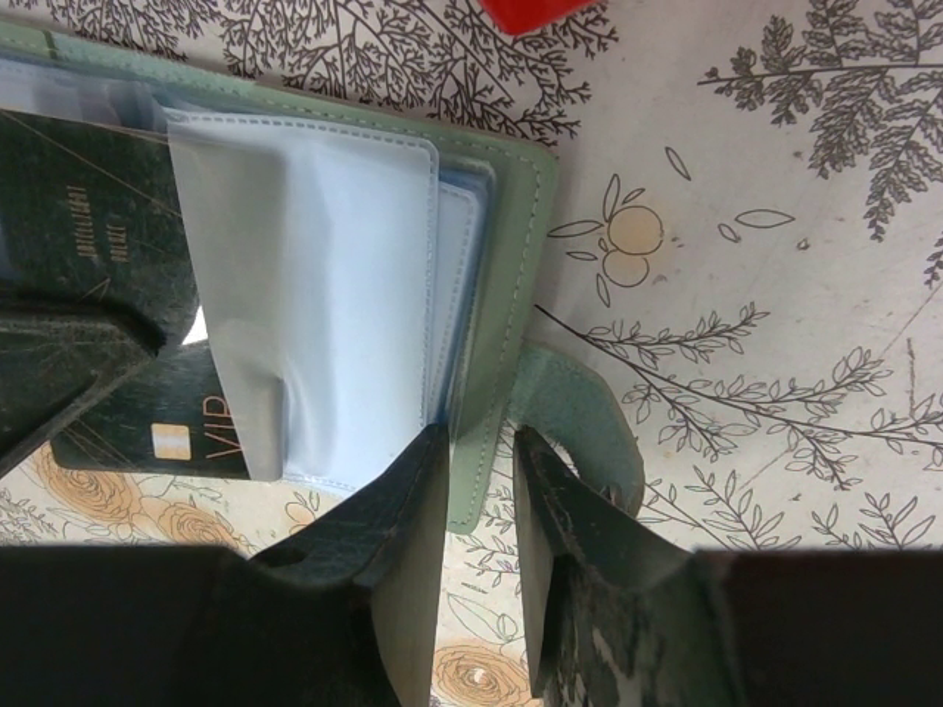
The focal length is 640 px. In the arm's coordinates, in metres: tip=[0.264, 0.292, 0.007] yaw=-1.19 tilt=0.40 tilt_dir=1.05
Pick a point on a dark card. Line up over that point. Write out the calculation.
Dark card: at (84, 190)
Where the gripper would land: (480, 437)
Error right in the picture ≈ -0.077 m
Error up in the picture ≈ 0.058 m
Picture right, in the arm's axes = (cos(yaw), sin(yaw)) = (cos(-1.19), sin(-1.19)) = (0.372, -0.928)
Picture up, in the arm's axes = (-sin(yaw), cos(yaw)) = (0.928, 0.372)
Move = error right × picture right + error up × picture up = -0.077 × (0.372, -0.928) + 0.058 × (0.928, 0.372) = (0.025, 0.093) m
New position = tip + move = (0.264, 0.292) + (0.025, 0.093) = (0.289, 0.385) m
Length of the move = √(0.025² + 0.093²) = 0.096 m
Lined up to begin with (within 0.02 m)? 0.096 ≥ 0.02, so no
